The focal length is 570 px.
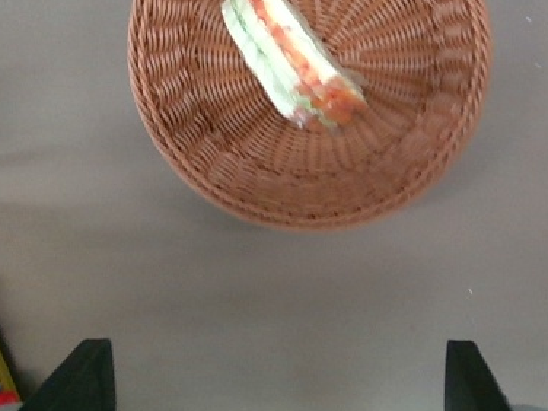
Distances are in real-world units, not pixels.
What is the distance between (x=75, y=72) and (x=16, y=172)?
118mm

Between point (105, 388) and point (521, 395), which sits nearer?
point (105, 388)

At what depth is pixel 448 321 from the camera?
23.39 inches

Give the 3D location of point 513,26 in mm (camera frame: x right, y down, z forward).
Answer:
(214, -159, 478)

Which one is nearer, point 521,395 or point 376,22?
point 376,22

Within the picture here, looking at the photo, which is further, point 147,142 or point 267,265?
point 267,265

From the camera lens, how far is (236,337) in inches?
24.34

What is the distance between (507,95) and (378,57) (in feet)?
0.43

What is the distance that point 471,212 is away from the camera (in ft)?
1.79

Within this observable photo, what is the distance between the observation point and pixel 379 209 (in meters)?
0.49

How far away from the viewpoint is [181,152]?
49.3 centimetres

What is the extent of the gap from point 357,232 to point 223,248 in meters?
0.14

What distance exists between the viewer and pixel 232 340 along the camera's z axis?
2.034 feet

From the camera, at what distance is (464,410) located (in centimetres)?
12.5

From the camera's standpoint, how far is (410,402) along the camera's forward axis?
635 millimetres

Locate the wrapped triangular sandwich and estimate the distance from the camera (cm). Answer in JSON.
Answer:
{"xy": [290, 53], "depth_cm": 39.8}

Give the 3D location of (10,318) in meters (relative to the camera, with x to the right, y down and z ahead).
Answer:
(-0.274, 0.117, 0.627)

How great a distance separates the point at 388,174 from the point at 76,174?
0.30m

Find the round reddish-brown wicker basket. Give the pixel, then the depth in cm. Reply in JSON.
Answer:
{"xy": [439, 124], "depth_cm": 47.6}
